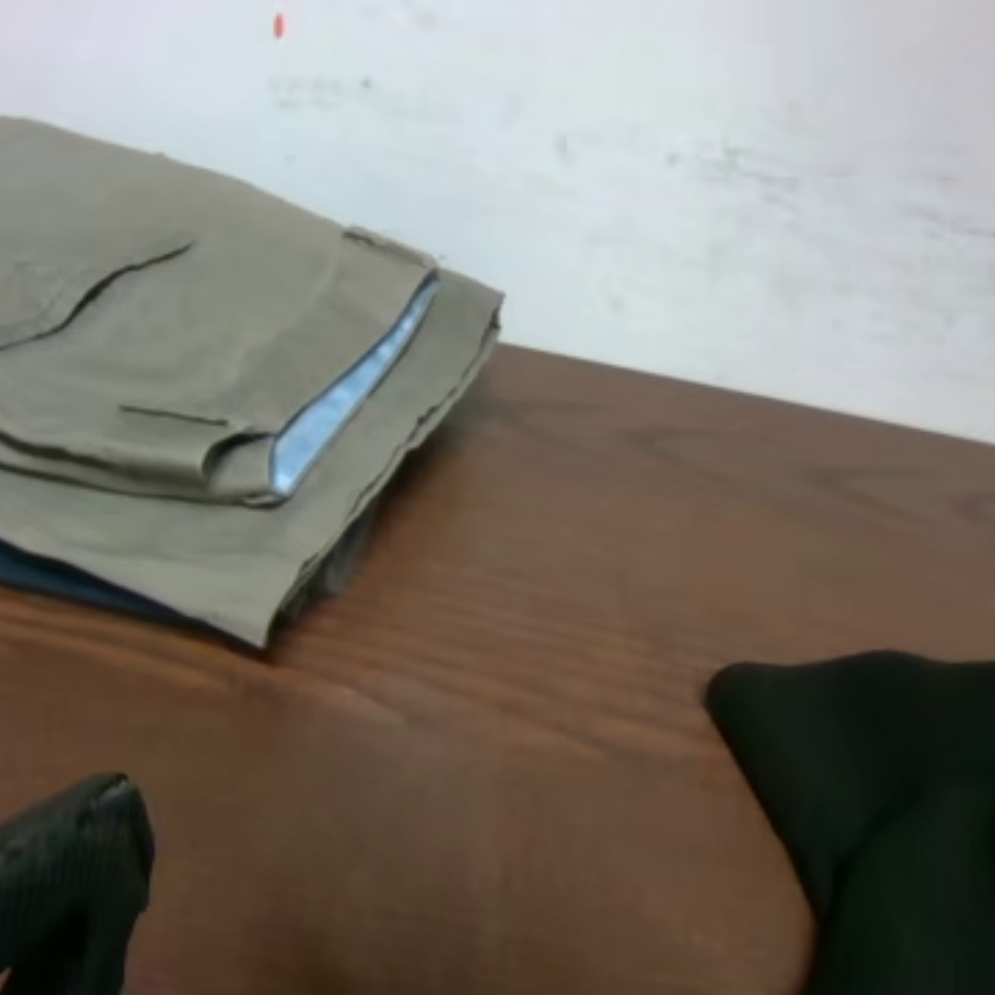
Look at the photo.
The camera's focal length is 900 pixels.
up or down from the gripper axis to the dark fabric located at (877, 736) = down
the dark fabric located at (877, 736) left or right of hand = right
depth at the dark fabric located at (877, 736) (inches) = 13.7
